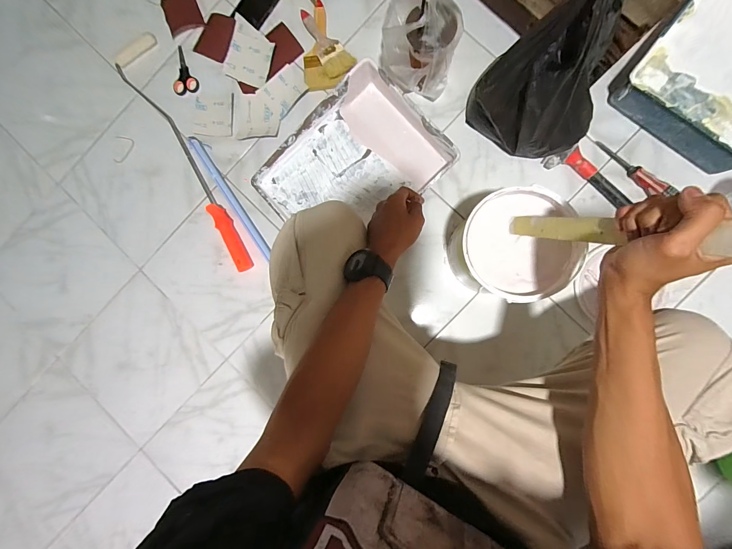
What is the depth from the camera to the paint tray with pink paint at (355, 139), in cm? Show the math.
Edges: (280, 218), (406, 95)
True span across the line of sight ≈ 37.6 cm
Span in pixels = √((406 - 280)² + (218 - 95)²) = 176 px
Focal length ≈ 320 px
Depth = focal length × true span / span in pixels = 320 × 37.6 / 176 = 68.4 cm
